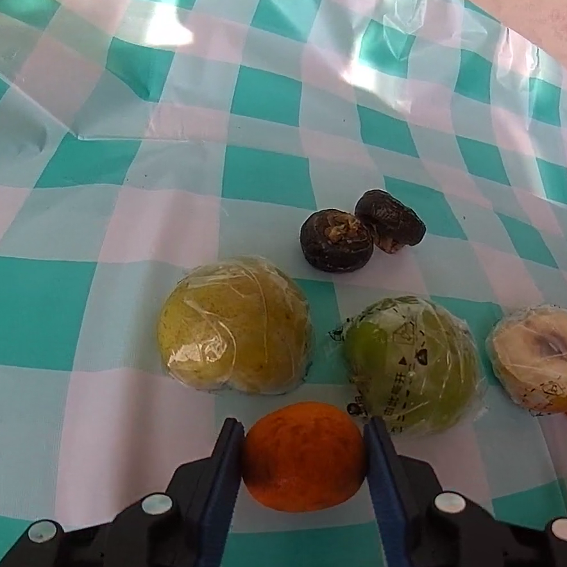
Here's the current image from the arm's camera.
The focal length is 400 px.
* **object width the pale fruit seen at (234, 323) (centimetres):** 5.7
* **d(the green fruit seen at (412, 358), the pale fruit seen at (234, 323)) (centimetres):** 6.3
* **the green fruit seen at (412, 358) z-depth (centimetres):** 13.7
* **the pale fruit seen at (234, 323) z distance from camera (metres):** 0.133
